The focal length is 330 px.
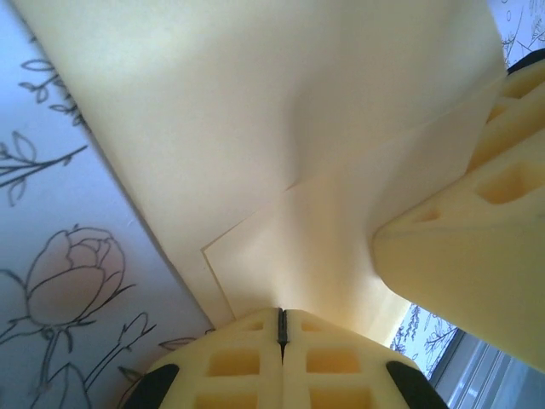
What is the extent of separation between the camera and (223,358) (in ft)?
0.226

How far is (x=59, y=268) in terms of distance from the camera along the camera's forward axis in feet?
0.197

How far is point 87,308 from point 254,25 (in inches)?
2.70

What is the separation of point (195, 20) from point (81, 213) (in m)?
0.044

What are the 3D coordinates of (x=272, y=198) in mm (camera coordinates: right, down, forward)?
(-1, -2, 85)

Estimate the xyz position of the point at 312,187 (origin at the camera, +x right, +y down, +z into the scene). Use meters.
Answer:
(0.010, -0.005, 0.091)

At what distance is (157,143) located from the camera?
0.219 ft

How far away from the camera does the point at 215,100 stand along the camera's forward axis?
0.235ft

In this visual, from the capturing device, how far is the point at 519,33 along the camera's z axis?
0.207m

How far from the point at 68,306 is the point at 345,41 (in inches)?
3.48

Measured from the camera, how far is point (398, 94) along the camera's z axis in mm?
99

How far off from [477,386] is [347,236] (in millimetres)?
216

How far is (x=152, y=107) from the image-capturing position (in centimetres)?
6.5

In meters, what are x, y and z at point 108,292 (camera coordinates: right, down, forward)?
(-0.033, 0.018, 0.066)

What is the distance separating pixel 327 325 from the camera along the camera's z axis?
0.257 ft

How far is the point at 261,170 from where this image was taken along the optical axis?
0.267 ft

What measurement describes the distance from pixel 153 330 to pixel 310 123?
62 mm

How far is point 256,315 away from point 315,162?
4.3cm
